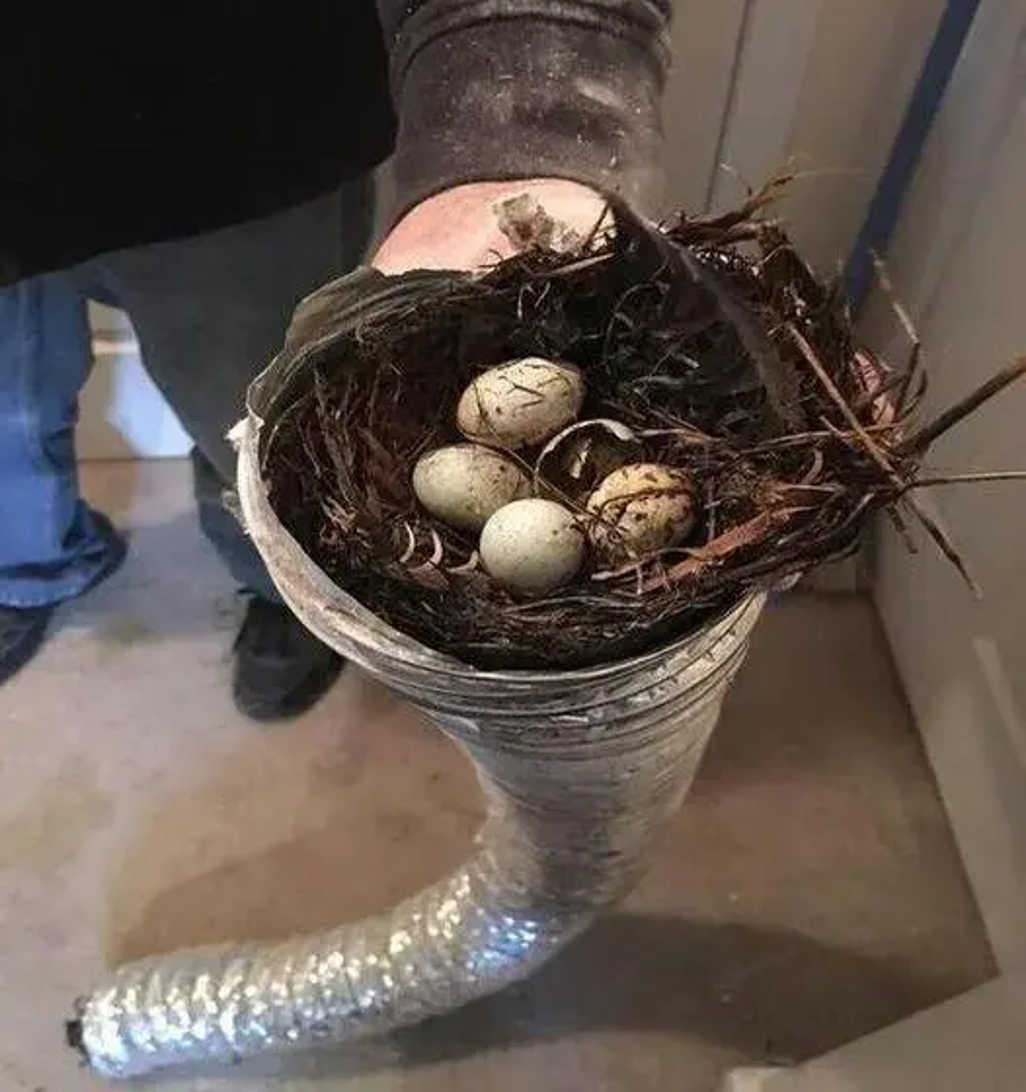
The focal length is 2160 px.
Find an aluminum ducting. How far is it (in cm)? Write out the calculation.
Pixel: (513, 876)
Endpoints: (110, 1075), (759, 601)
Size in pixels = sqrt((759 - 110)^2 + (1075 - 601)^2) = 804 px
True size: about 30.0 cm
Depth = focal length * true size / size in pixels = 2160 * 30.0 / 804 = 80.6 cm
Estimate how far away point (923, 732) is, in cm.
106.1
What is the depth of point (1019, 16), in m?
0.90
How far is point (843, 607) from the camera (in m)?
1.12
